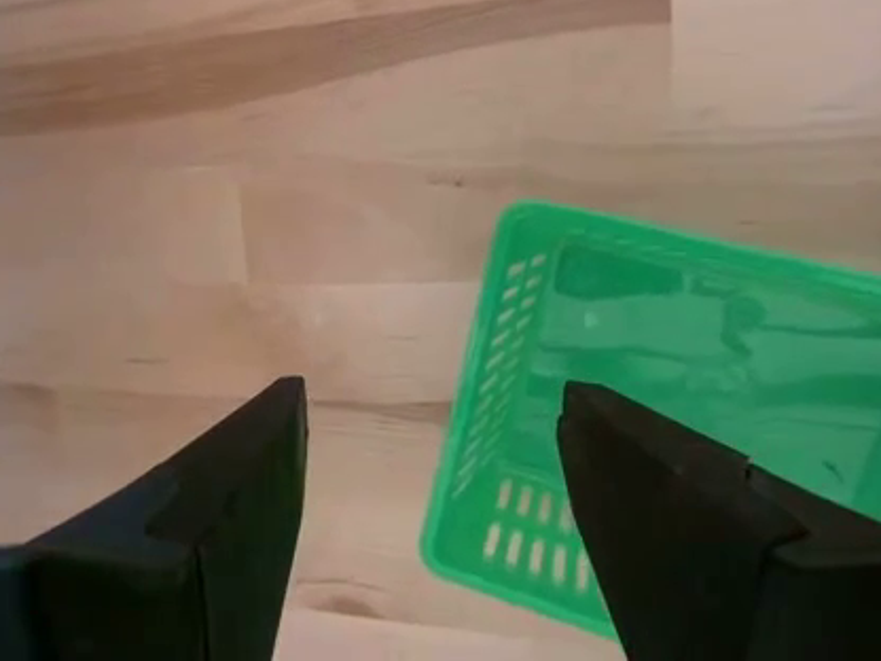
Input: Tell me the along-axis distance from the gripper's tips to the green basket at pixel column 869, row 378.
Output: approx. 3.6 in
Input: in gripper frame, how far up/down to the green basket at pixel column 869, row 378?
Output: down: 1.8 in
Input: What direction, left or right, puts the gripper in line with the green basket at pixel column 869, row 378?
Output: right
